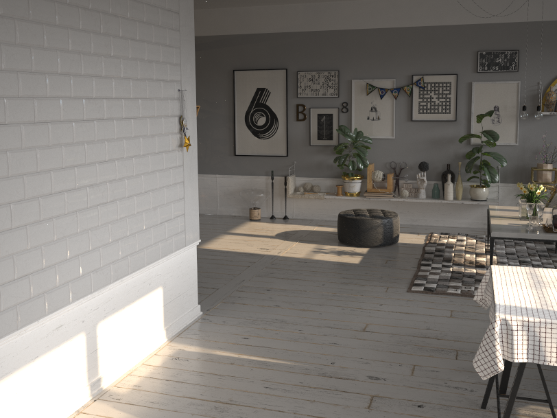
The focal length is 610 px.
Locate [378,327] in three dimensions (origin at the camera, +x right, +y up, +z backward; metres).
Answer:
(0.74, -0.87, -4.52)

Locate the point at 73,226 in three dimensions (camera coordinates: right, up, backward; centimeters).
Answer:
(-108, -9, -324)

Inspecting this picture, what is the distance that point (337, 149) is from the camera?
26.0 feet

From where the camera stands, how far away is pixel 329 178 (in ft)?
27.7

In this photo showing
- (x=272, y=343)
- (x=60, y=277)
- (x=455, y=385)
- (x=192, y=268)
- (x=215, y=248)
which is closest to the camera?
(x=60, y=277)

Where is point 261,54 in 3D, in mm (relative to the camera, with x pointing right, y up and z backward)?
(-248, 2185, -8486)

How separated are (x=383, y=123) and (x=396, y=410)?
532 cm

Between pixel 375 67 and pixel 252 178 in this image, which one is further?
pixel 252 178

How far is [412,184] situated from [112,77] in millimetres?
5353

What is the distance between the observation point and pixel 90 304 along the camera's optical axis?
3.47m

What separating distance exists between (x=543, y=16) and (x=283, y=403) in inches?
241

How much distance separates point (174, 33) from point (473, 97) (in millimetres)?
4777

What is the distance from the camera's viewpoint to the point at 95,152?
338 centimetres

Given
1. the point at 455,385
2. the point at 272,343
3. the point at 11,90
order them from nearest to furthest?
the point at 11,90
the point at 455,385
the point at 272,343

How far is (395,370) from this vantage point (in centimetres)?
380

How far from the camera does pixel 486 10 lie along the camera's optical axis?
747 centimetres

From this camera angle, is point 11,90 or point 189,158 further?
point 189,158

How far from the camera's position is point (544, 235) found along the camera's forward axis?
5.19 metres

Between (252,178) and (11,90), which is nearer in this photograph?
(11,90)

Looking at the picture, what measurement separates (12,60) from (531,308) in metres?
2.52

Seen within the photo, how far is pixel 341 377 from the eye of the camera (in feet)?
12.2

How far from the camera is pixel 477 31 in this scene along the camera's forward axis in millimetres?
7552

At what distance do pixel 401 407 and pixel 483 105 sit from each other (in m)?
5.30
